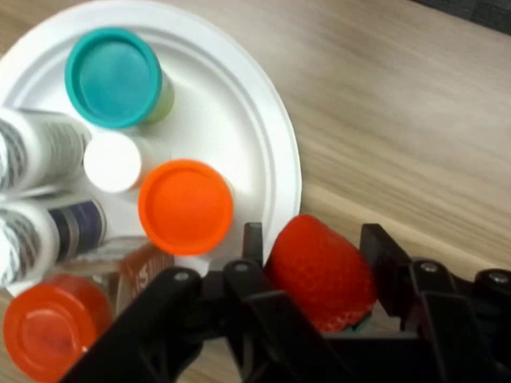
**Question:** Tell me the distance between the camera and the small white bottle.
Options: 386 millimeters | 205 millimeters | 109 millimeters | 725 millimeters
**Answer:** 205 millimeters

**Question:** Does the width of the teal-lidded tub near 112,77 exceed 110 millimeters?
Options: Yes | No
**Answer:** No

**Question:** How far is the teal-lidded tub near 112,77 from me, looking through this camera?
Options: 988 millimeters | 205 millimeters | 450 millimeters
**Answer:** 205 millimeters

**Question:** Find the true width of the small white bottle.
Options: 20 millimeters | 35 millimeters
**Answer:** 35 millimeters

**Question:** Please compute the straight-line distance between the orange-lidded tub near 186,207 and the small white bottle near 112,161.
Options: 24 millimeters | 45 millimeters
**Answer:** 45 millimeters

